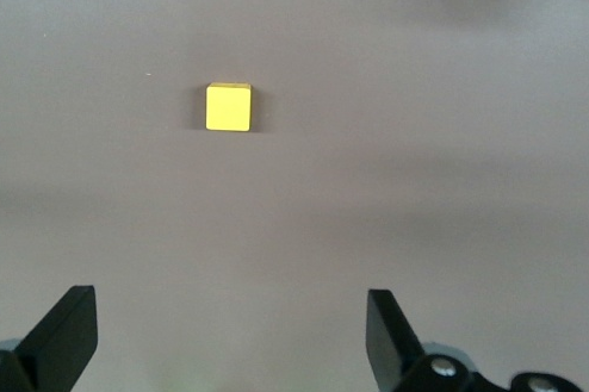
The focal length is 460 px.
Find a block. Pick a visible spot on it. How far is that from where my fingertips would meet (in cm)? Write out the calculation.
Where the fingertips would meet: pixel (236, 300), depth ≈ 16.4 cm
Block: pixel (228, 100), depth ≈ 52.5 cm
Forward = object depth - fingertip depth = 52.5 - 16.4 = 36.1 cm
Right of the fingertips ≈ -3.2 cm
Down from the fingertips ≈ -9.6 cm
Total distance = √(forward² + right² + down²) = √(36.1² + (-3.2)² + (-9.6)²) = 37.5 cm
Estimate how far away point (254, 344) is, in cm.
64.9
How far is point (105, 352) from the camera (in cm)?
65.0
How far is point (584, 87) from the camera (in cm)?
57.7
